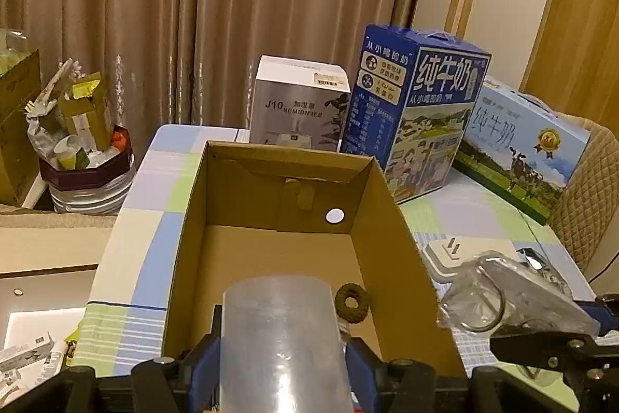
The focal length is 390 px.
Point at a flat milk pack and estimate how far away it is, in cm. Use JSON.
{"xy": [519, 150], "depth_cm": 64.6}
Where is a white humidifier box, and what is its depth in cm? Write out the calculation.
Pixel: (300, 104)
Endpoints: (252, 98), (346, 111)
Apparent span = sqrt((346 - 252)**2 + (111 - 98)**2) = 95 px
Real span ~ 13.3 cm
Depth = focal length * real span / apparent span = 390 * 13.3 / 95 = 54.6 cm
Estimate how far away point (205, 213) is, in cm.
49.5
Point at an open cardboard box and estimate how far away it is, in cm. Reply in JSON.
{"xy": [393, 233], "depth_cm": 40.1}
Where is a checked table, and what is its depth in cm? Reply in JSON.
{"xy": [151, 192], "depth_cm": 56.6}
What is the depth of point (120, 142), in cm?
110.1
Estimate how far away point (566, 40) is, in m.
0.605
